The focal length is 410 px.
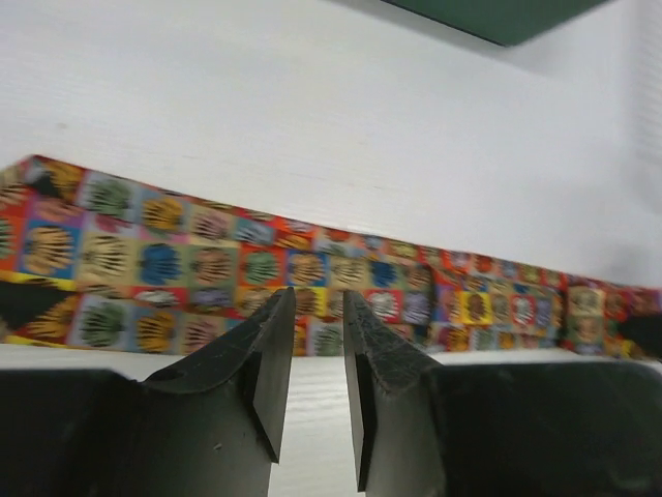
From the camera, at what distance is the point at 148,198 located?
7.32 inches

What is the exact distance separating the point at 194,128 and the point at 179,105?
0.042 ft

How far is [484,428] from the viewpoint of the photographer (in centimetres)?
3.0

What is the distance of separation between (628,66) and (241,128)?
35.7cm

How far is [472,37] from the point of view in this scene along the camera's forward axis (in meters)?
0.28

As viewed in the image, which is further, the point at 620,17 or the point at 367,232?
the point at 620,17

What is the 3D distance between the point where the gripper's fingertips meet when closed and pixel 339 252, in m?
0.08

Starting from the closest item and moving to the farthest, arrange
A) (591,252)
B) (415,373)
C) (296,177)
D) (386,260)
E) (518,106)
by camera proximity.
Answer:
(415,373), (296,177), (386,260), (518,106), (591,252)

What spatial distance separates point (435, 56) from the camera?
0.864ft

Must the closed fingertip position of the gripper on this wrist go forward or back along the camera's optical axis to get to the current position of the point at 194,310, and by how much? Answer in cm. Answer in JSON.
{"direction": "forward", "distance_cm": 3.4}

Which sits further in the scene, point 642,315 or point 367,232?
point 642,315

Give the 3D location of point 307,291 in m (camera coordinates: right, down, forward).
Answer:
(-0.014, 0.020, 0.215)

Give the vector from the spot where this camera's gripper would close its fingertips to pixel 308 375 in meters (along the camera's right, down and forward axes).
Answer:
(-0.008, 0.049, 0.068)

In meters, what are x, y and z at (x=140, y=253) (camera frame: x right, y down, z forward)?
(-0.086, -0.001, 0.179)

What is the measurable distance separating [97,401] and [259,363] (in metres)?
0.05

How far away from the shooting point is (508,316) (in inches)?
10.92

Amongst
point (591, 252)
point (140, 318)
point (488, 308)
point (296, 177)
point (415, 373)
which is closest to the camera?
point (415, 373)

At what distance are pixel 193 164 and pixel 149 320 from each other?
0.08 m

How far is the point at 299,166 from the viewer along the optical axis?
0.720ft

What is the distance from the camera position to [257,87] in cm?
21.1

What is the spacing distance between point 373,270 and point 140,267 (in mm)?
122

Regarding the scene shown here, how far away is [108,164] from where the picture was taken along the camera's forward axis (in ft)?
0.59

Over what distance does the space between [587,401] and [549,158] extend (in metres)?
0.32

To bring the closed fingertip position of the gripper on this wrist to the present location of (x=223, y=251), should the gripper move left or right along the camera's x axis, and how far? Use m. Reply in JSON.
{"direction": "left", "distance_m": 0.046}

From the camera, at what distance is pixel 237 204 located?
204 millimetres

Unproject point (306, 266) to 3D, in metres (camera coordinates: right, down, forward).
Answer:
(-0.014, 0.007, 0.216)

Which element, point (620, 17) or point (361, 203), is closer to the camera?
point (361, 203)
